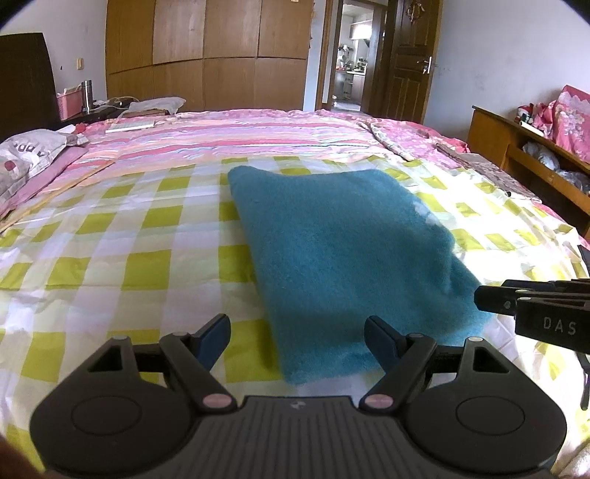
Input: How far back from the lens is the spot at pixel 124,53? A rough figure will do. Use a full sentence.
Output: By my estimate, the spot at pixel 124,53 is 139 centimeters from the camera.
Input: Relative to the camera, is the spot at pixel 448,224 nearer than the spot at pixel 171,142? Reply YES or NO.
Output: YES
Input: Find the distance between the spot at pixel 143,172 and the camera. A rough figure will do. Use a full sentence.
Output: Looking through the camera, the spot at pixel 143,172 is about 50 centimeters away.
Input: Quick one: depth of the spot at pixel 214,258? A rough figure will do. Use a full sentence.
Output: Along the camera's viewing axis, the spot at pixel 214,258 is 30 centimeters out.
Input: distance camera the spot at pixel 457,355
A rough figure will do. Use a full sentence.
Output: The camera is separated from the spot at pixel 457,355 by 8 centimeters.
Input: Give me the range from the camera to the spot at pixel 262,59. A rough figure will do. Use a full sentence.
Output: The spot at pixel 262,59 lies at roughly 176 centimeters from the camera.
Input: how far the spot at pixel 171,142 from the spot at pixel 214,258
A rough figure will do. Use a full sentence.
Output: The distance separating the spot at pixel 171,142 and the spot at pixel 214,258 is roughly 58 centimeters.
Input: Between the spot at pixel 262,59 and the spot at pixel 124,53, what's the distance? A rough figure will do. Use a full sentence.
Output: The vector from the spot at pixel 262,59 to the spot at pixel 124,53 has a length of 116 centimeters.
